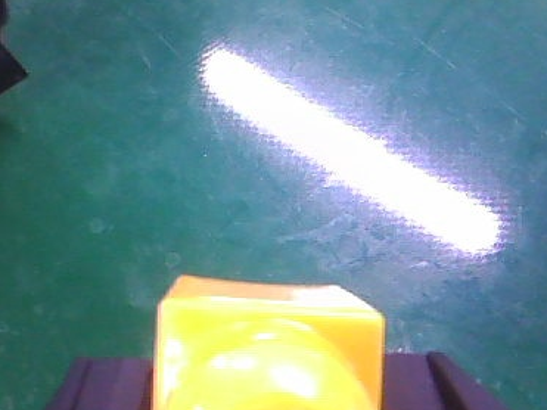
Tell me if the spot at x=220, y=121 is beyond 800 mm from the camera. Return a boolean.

false

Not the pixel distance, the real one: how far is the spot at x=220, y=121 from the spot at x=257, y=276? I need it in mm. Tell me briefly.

Close to 92 mm.

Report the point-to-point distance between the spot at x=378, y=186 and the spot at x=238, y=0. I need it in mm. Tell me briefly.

Roughly 144 mm.

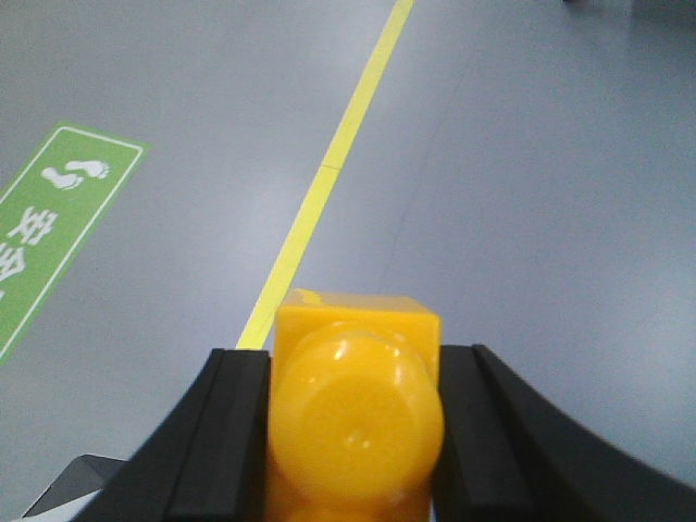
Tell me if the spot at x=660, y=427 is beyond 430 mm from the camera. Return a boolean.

true

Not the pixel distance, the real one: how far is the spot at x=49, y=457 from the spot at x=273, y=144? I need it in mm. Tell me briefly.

Close to 893 mm.

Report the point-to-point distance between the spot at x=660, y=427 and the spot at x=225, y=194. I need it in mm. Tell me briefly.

Roughly 1108 mm.

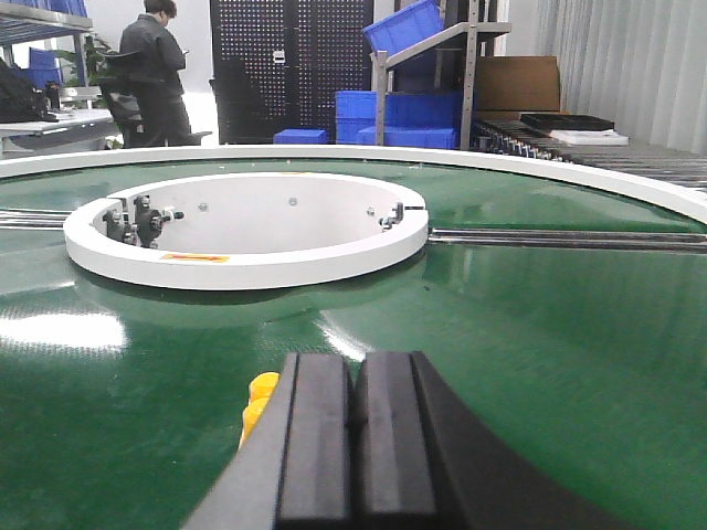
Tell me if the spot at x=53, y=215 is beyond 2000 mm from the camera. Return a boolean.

false

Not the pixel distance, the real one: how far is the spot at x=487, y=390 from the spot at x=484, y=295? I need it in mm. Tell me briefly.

Close to 214 mm.

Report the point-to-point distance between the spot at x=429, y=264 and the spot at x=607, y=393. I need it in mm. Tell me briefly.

Roughly 338 mm.

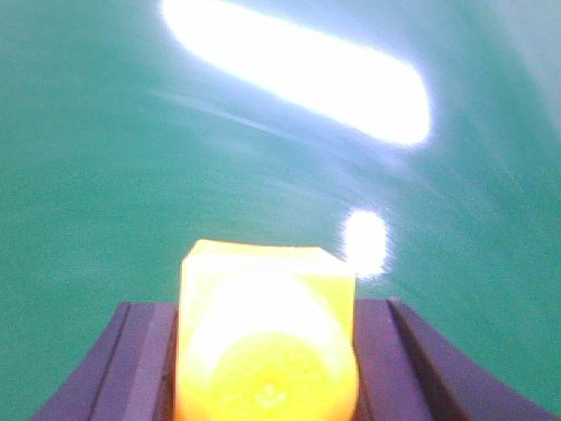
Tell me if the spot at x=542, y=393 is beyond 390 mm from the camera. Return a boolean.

false

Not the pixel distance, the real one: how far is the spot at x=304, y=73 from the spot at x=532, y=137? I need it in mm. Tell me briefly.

Close to 148 mm.

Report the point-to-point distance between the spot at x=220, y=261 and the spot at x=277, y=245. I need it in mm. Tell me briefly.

Roughly 220 mm.

